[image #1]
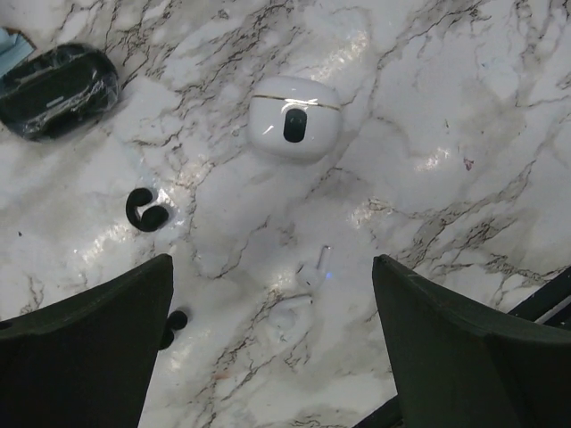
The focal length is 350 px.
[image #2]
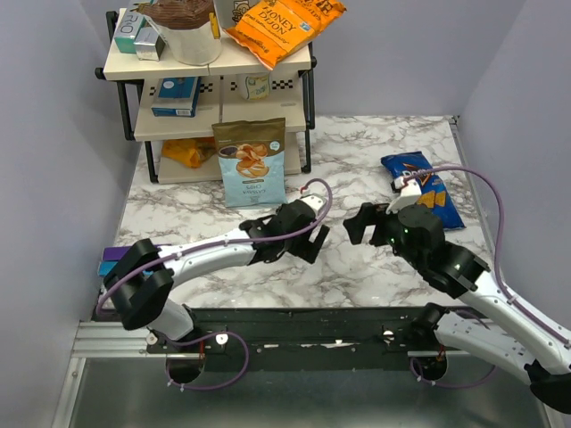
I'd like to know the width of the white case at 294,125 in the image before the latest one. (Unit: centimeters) 5.3
